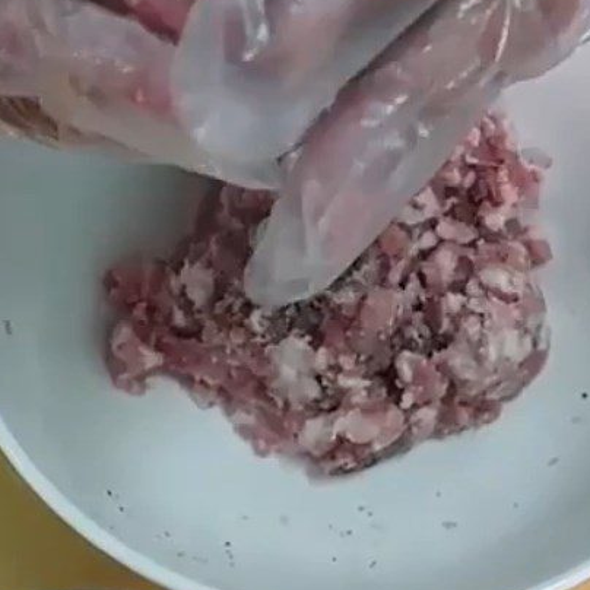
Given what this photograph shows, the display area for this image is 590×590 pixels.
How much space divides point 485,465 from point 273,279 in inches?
5.3

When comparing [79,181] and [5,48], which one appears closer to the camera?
[5,48]

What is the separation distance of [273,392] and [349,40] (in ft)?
0.56

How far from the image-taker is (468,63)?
447 mm

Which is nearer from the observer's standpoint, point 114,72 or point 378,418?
point 114,72

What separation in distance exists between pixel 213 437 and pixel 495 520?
10 centimetres

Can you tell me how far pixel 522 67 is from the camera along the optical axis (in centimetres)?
46

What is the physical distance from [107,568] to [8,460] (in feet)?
0.17

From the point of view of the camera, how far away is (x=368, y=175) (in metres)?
0.44

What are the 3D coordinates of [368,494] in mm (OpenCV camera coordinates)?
(24, 66, 569)

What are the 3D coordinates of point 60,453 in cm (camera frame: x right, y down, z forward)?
(-7, 5, 55)

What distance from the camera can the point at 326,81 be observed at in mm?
433

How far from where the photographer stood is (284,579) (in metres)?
0.54

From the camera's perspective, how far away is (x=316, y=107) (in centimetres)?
43

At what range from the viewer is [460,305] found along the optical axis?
57 centimetres

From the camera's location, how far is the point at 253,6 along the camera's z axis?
0.41 m

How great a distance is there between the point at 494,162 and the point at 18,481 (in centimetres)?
20

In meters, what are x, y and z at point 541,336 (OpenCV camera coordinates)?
(0.08, 0.01, 0.59)

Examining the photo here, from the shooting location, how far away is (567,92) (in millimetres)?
615

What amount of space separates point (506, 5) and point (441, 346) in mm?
154
